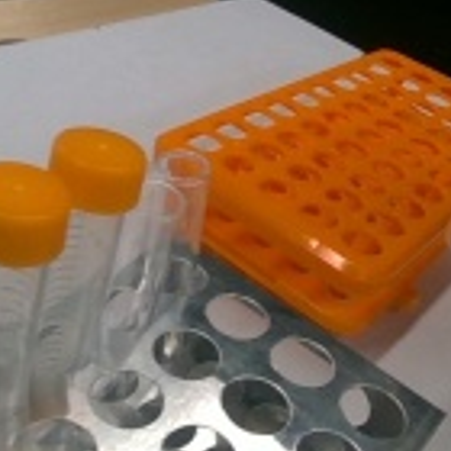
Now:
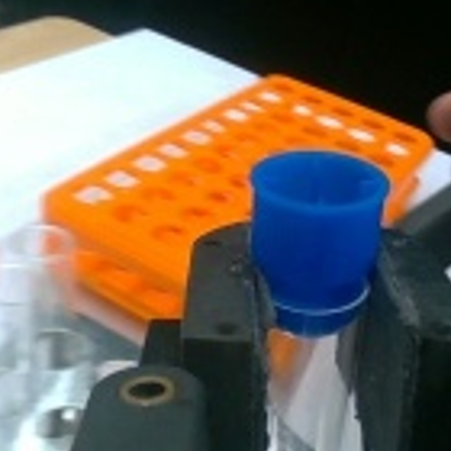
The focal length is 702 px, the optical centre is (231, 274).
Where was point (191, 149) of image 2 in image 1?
[300, 111]
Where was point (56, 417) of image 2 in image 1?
[173, 338]
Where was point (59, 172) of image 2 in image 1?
[168, 121]
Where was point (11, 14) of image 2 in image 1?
out of view
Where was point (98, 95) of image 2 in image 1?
[204, 53]
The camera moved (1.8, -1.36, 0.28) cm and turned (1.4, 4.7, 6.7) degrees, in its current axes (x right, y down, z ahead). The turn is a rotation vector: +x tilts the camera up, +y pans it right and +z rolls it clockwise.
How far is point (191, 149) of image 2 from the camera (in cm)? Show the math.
In image 1: (300, 111)
Lens distortion: small
With the camera's turn undone = (300, 111) rotated by (-1.4, -4.7, -6.7) degrees = (224, 126)
Disparity in x = 224 - 191 = 33 px
Pixels from centre = 224 - 231 = -7 px
Depth = (focal length × move right - pixels from centre × move ahead) / disparity = (702 × 1.8 - (-7) × 0.28) / 33 = (1263.6 - (-1.96)) / 33 = 1265.56 / 33 = 38.4 cm
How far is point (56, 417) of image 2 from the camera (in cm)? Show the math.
In image 1: (173, 338)
Lens distortion: small
With the camera's turn undone = (173, 338) rotated by (-1.4, -4.7, -6.7) degrees = (123, 366)
Disparity in x = 123 - 56 = 67 px
Pixels from centre = 123 - 231 = -108 px
Depth = (focal length × move right - pixels from centre × move ahead) / disparity = (702 × 1.8 - (-108) × 0.28) / 67 = (1263.6 - (-30.24)) / 67 = 1293.84 / 67 = 19.3 cm
